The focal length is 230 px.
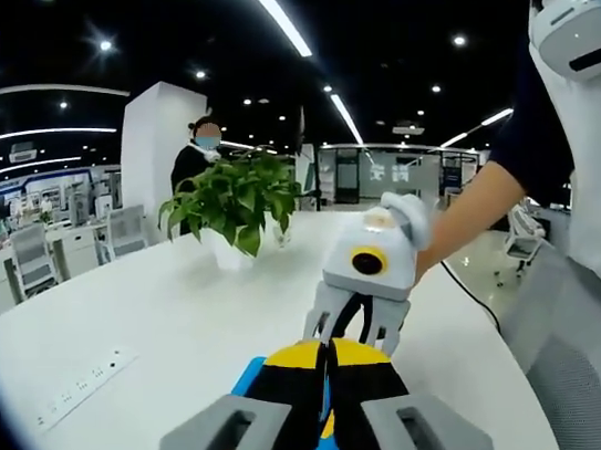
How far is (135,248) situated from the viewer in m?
2.064

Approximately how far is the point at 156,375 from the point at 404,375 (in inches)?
13.39

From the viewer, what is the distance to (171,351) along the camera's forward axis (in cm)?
29.0

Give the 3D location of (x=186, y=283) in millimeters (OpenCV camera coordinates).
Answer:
(-304, 150, 550)

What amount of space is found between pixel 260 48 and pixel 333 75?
1.360 m

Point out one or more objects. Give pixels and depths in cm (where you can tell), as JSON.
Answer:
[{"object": "potted plant", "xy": [232, 203], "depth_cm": 55.1}, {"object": "person", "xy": [196, 155]}]

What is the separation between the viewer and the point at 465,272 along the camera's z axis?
225.2cm

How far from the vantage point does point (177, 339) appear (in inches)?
12.65

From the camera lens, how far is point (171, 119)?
8.851ft

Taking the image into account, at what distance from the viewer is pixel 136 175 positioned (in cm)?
262.6

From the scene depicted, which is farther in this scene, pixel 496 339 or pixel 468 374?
pixel 496 339

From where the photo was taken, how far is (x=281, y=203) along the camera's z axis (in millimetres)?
597

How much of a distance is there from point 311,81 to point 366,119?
2.026 meters

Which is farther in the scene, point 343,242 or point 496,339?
point 496,339

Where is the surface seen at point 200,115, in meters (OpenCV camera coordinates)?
(-1.646, -1.768, 3.243)

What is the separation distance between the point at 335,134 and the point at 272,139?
1539mm

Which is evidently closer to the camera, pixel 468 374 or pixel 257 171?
pixel 468 374

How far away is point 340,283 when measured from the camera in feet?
0.630
